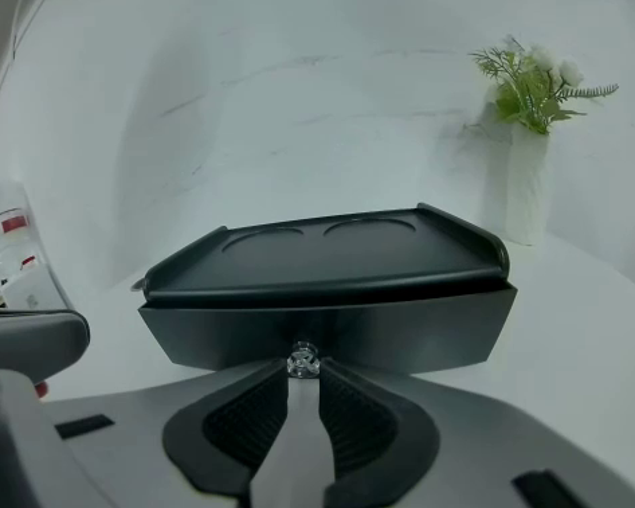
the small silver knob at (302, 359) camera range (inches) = 4.2
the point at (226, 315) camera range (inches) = 4.4
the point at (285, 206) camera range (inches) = 13.3
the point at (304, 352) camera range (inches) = 4.3
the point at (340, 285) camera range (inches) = 4.4
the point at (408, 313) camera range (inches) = 4.2
